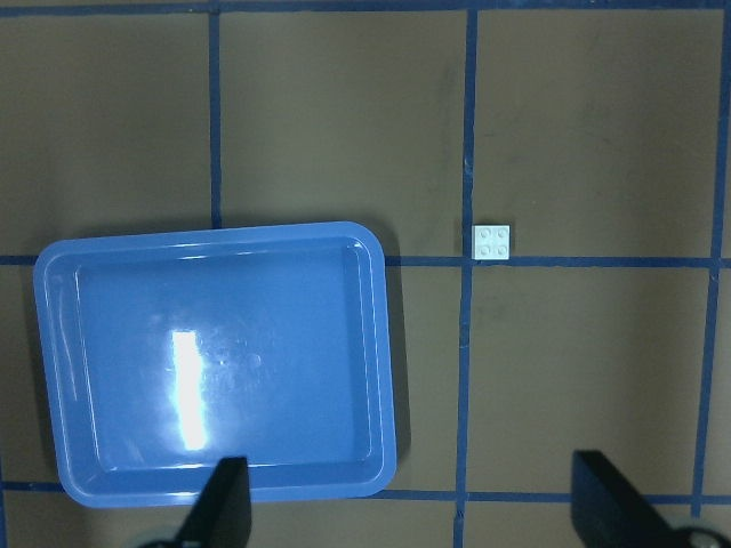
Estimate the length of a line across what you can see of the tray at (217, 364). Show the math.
Physical span ~ 34.0 cm
Opposite edges: (44, 378), (391, 356)
Span in the image = sqrt((391 - 44)**2 + (378 - 356)**2) = 348 px
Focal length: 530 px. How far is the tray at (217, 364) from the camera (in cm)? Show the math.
Depth = focal length * physical span / span in the image = 530 * 34.0 / 348 = 51.8 cm
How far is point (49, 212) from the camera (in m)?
0.529
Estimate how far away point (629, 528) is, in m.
0.113
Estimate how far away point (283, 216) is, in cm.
52.2
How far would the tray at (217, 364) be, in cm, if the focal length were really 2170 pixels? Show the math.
Depth = focal length * physical span / span in the image = 2170 * 34.0 / 348 = 212.0 cm
